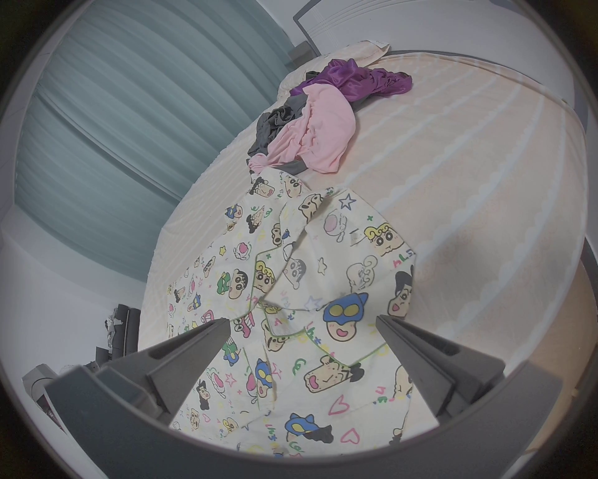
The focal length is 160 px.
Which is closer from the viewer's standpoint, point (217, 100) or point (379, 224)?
point (379, 224)

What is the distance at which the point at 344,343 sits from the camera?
136 millimetres

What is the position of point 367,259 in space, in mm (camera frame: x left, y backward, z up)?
(-80, -176, -23)

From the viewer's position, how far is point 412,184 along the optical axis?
179mm

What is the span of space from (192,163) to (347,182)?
1549 millimetres

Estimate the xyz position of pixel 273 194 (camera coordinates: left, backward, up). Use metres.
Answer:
(0.052, -0.325, 0.093)

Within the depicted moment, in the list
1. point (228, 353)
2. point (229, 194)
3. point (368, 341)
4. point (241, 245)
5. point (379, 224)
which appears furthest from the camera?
point (229, 194)

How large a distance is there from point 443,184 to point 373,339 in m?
0.198

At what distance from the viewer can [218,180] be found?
683 mm

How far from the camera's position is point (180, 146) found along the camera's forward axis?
107.8cm

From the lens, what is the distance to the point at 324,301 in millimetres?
184

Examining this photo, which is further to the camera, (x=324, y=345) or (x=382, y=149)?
(x=382, y=149)

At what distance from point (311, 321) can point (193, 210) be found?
803 millimetres

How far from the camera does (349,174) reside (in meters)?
0.248

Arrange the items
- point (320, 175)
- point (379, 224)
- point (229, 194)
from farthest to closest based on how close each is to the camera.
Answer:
point (229, 194) > point (320, 175) > point (379, 224)

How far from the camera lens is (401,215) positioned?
0.173 metres

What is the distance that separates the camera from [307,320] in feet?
0.566

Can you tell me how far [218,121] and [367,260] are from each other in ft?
5.090

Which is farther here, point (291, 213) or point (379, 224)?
point (291, 213)

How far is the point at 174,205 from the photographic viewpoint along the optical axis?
1381 mm

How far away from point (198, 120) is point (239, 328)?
1.545 meters

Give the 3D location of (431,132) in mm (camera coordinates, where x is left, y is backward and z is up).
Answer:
(-221, -187, 177)

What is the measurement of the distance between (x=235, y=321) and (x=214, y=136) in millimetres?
1504
